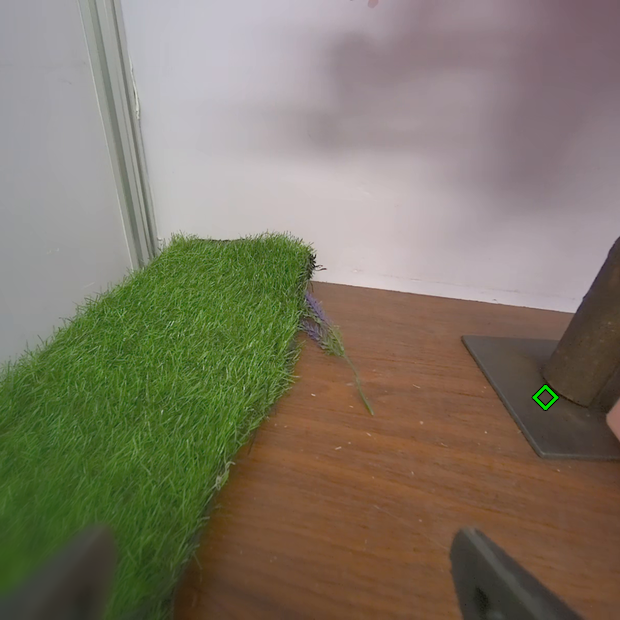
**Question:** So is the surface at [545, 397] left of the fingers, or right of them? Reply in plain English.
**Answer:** Looks like right.

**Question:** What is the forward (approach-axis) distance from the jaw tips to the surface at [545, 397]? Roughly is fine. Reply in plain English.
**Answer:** Roughly 179 millimeters ahead of the tips.

